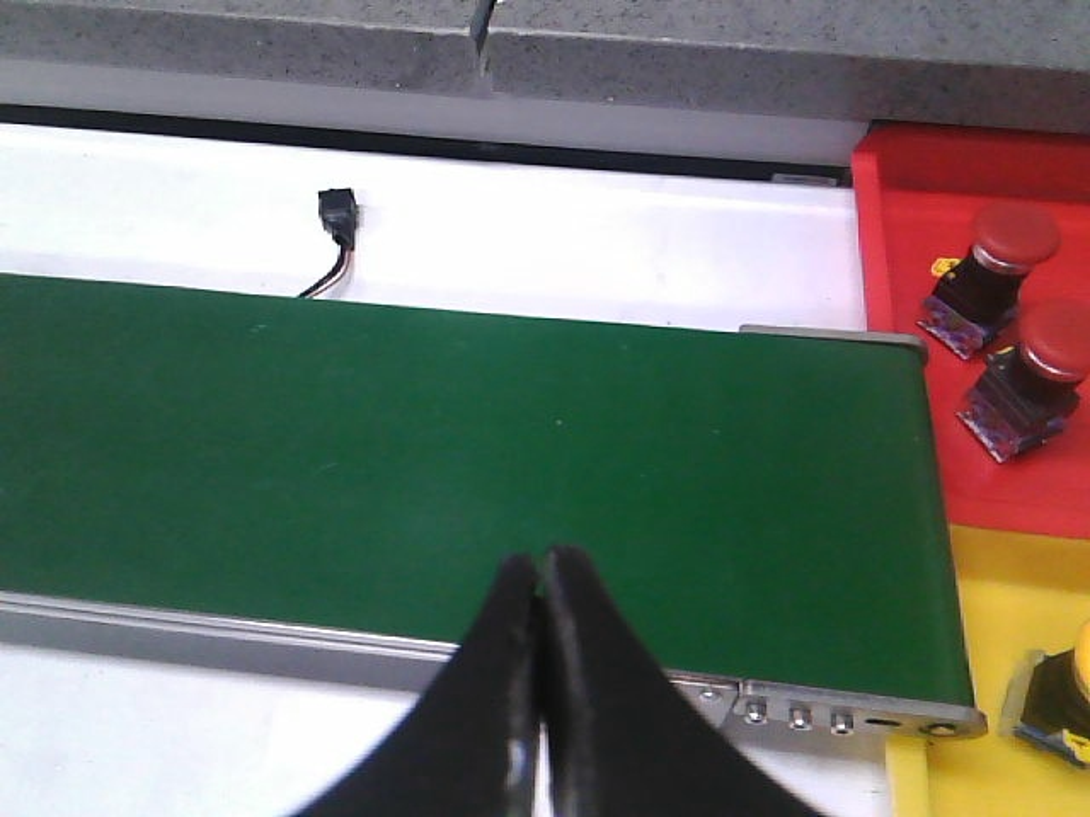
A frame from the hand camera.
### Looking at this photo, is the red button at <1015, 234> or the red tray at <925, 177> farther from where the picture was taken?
The red tray

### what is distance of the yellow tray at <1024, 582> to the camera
36.6 cm

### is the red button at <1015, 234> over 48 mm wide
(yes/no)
No

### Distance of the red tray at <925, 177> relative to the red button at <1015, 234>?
12.6 cm

